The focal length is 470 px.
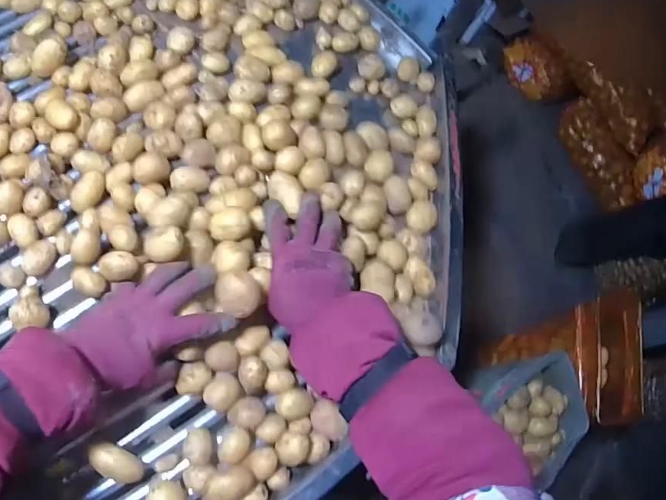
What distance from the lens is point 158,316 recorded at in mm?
423

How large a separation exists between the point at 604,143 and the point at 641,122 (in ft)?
0.768

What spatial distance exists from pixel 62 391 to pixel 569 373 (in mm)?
837

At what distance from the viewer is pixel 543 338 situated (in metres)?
1.090

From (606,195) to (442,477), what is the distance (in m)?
1.671

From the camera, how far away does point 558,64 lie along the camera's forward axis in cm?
159.1

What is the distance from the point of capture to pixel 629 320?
96.8 cm

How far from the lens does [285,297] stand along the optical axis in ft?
1.580

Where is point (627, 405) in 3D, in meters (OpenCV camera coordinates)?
(0.714, 0.363, 0.908)

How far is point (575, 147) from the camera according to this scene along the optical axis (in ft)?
5.437

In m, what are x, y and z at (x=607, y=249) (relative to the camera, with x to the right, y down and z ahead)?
(1.006, 0.014, 1.496)

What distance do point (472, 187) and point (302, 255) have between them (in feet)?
4.298

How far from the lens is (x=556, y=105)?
5.684 feet

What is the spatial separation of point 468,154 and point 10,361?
5.506ft

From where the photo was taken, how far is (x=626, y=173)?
1.547 metres

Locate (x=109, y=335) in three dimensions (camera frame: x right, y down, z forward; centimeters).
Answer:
(-20.2, 8.2, 39.4)

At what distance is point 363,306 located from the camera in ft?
1.419
